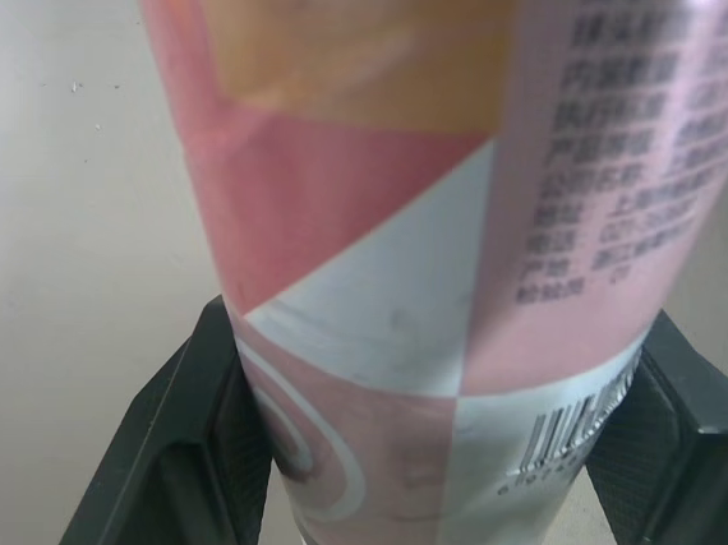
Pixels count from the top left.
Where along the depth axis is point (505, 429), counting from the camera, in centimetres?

Looks like 5.4 cm.

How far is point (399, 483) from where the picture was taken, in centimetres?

That's 5.8 cm.

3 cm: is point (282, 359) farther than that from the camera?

yes

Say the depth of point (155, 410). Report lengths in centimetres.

6.1 cm from the camera.

